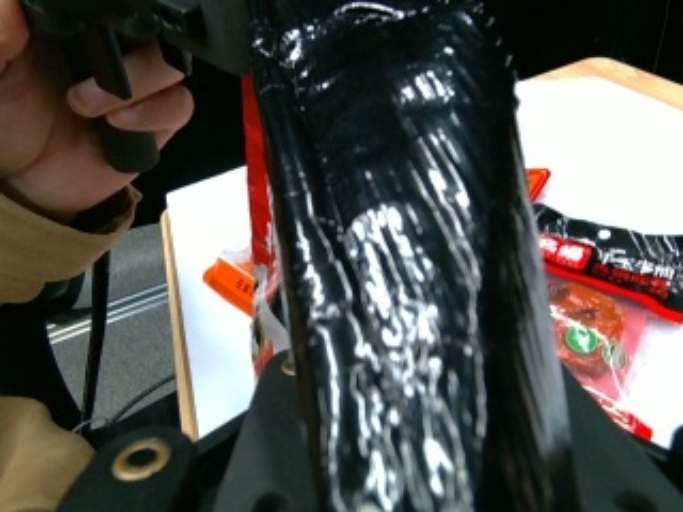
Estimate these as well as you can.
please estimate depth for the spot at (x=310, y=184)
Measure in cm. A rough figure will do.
Close to 6 centimetres.
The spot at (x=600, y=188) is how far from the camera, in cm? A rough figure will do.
39 centimetres from the camera.
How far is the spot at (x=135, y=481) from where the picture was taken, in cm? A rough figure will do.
6 centimetres.
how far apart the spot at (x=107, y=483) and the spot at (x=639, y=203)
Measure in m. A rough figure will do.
About 0.41 metres apart.
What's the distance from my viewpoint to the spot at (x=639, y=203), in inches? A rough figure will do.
14 inches.
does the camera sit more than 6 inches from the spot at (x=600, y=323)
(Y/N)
Y
